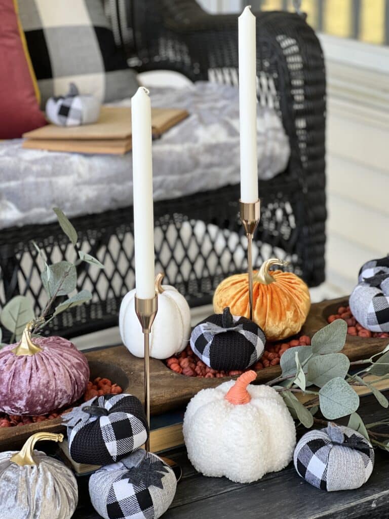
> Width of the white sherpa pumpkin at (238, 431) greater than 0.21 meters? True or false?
false
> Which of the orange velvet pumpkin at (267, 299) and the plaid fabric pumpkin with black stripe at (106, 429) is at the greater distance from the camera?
the orange velvet pumpkin
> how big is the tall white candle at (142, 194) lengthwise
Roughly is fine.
about 0.2 meters
